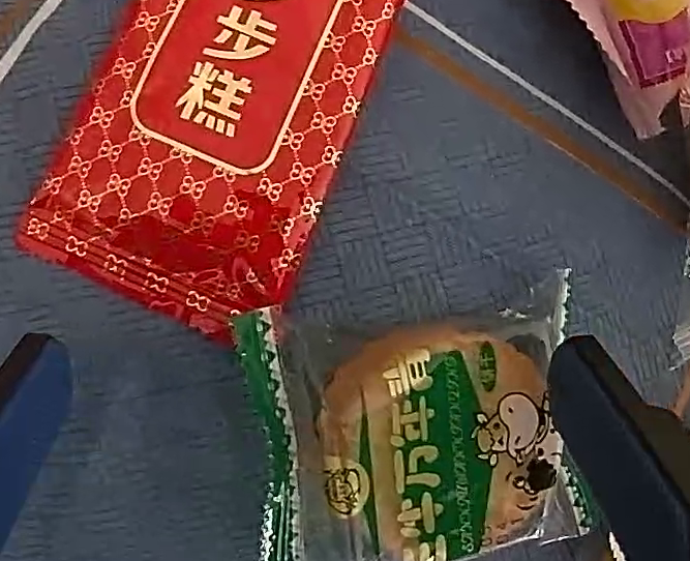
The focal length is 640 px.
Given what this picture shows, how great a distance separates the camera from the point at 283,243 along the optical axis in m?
0.128

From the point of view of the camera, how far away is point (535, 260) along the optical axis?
0.479 feet

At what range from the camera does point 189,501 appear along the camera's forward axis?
0.131 m

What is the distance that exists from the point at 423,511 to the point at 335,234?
62 mm

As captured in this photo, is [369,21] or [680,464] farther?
[369,21]

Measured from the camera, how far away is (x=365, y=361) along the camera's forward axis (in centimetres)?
12.8

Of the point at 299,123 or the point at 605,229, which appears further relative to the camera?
the point at 605,229

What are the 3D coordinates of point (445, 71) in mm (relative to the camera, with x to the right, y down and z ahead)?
(24, -48, 143)

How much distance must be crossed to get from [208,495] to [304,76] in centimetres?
9.2

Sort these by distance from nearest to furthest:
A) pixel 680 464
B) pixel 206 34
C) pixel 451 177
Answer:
pixel 680 464, pixel 206 34, pixel 451 177

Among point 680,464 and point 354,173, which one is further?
point 354,173

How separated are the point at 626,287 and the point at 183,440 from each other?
11.1 centimetres

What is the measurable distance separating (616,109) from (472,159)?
1.77 inches

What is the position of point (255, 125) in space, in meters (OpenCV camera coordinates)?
(-0.018, -0.031, 0.125)

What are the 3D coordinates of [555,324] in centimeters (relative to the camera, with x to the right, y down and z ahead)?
(4.6, 1.1, 13.5)

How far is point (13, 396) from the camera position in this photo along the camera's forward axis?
0.284ft

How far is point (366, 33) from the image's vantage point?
0.127m

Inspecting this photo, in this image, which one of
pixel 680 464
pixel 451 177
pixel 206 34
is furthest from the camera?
pixel 451 177

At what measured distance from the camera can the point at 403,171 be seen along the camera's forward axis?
0.461ft

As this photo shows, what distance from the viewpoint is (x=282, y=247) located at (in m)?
0.128

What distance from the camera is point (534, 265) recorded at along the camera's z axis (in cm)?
14.6

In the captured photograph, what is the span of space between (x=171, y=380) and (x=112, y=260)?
28mm
